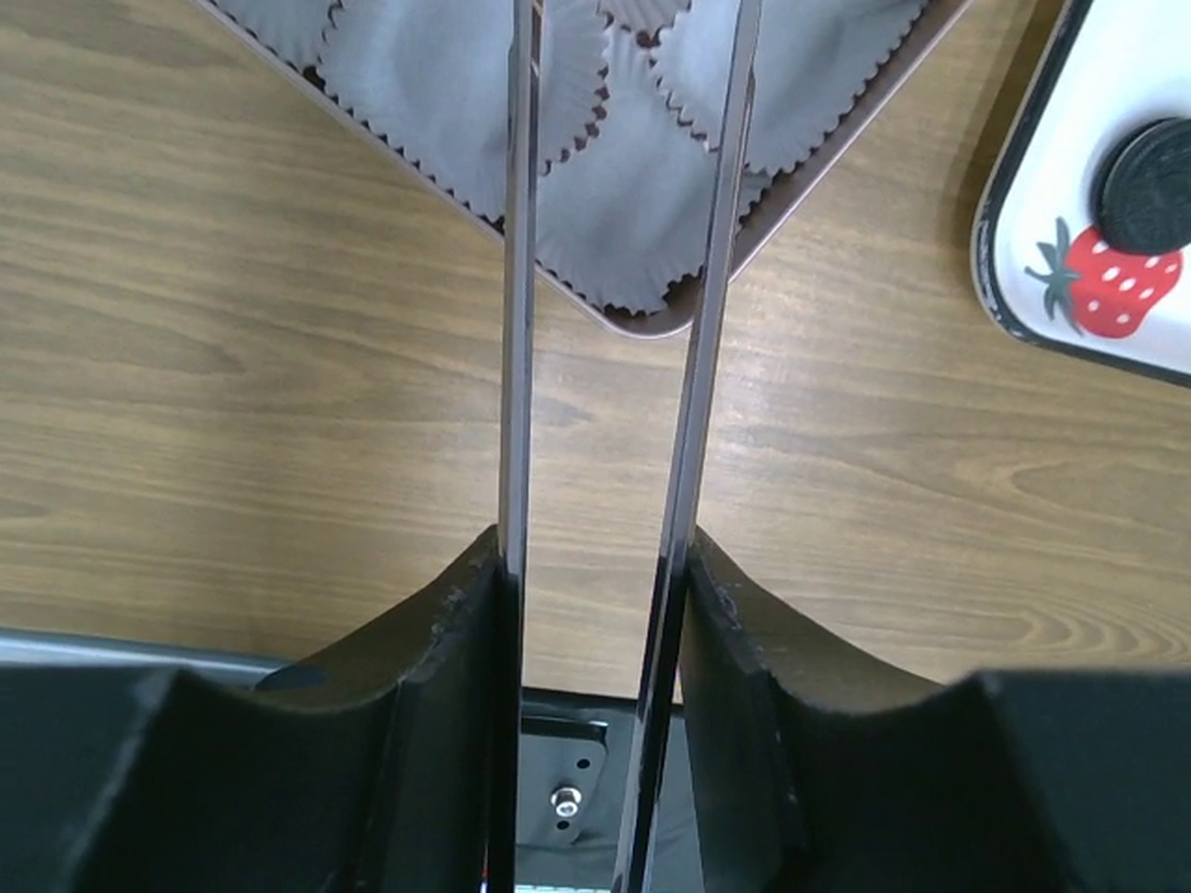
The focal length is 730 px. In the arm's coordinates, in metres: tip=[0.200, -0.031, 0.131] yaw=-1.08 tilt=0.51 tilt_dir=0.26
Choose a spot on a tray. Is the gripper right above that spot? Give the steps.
Tray: at (1113, 73)
Going straight down, the gripper lands at: (553, 371)
Offset right in the picture ≈ 0.191 m
Offset up in the picture ≈ 0.097 m
Picture right, in the arm's axes = (cos(yaw), sin(yaw)) = (cos(-1.08), sin(-1.08)) = (0.471, -0.882)
Picture up, in the arm's axes = (-sin(yaw), cos(yaw)) = (0.882, 0.471)
Move = offset right · picture right + offset up · picture up = 0.191 · (0.471, -0.882) + 0.097 · (0.882, 0.471) = (0.176, -0.123) m
Goal = tip + move = (0.200, -0.031) + (0.176, -0.123) = (0.376, -0.154) m
Distance to move = √(0.176² + (-0.123)²) = 0.215 m
Lined up (within 0.02 m)? 0.215 ≥ 0.02, so no
